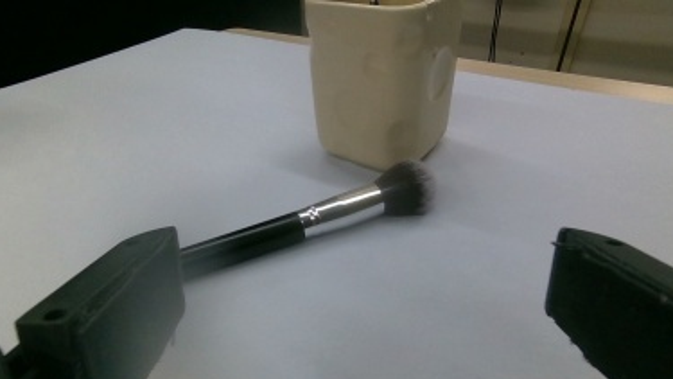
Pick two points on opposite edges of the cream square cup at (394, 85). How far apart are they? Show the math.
Real span ≈ 9.3 cm
Edge pixels: (313, 85), (451, 85)
Span in the image = 451 − 313 = 138 px
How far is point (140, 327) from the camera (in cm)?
7.2
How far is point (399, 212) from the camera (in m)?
0.236
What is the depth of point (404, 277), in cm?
20.2
